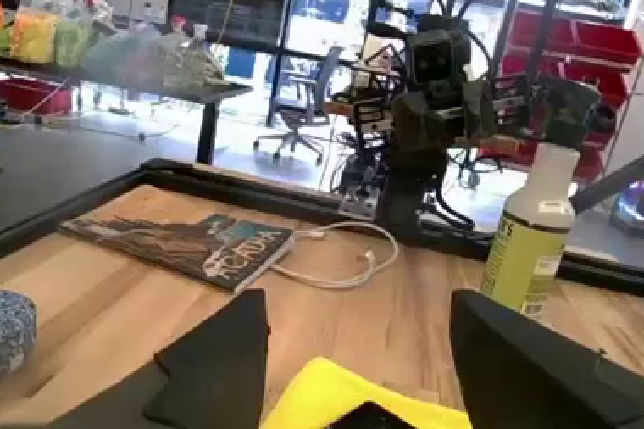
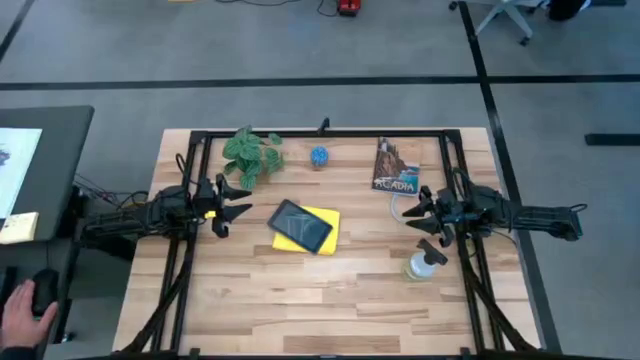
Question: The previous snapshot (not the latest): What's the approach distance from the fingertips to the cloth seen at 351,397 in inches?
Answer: ~8.5 inches.

